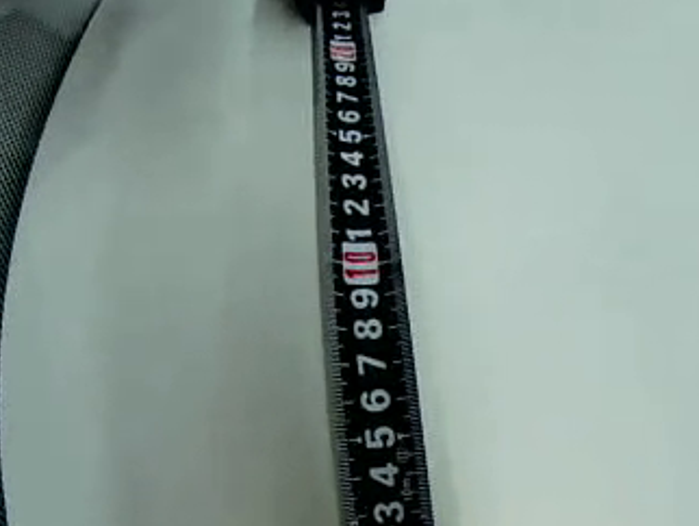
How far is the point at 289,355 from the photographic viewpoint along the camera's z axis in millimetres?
142

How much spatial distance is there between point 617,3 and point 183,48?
8.96 inches

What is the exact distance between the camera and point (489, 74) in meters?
0.17

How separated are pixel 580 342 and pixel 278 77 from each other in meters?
0.16

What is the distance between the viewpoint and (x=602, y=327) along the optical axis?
12.9cm

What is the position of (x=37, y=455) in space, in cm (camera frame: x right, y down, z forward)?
(-13.4, 6.9, 14.7)

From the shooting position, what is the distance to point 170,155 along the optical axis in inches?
7.34

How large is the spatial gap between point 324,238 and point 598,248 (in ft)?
0.29

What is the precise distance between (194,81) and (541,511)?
22.8cm

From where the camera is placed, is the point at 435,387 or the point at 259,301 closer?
the point at 435,387

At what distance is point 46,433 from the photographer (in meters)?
0.15

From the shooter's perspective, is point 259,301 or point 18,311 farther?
point 18,311

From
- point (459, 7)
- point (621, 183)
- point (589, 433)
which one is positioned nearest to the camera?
point (589, 433)

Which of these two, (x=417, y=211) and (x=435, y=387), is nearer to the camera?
(x=435, y=387)

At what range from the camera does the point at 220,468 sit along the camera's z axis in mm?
133

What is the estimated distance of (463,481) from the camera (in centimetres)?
11.9

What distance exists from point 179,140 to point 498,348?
6.14 inches

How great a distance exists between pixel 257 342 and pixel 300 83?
0.11 meters

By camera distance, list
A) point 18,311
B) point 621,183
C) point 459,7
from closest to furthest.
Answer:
point 621,183 < point 18,311 < point 459,7

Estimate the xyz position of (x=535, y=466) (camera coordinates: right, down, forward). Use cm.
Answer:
(5.4, 5.8, 11.6)

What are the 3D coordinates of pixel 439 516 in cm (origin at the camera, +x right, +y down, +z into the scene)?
(2.5, 7.2, 11.6)

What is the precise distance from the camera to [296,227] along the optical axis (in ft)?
0.52

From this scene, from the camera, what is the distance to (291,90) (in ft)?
0.61
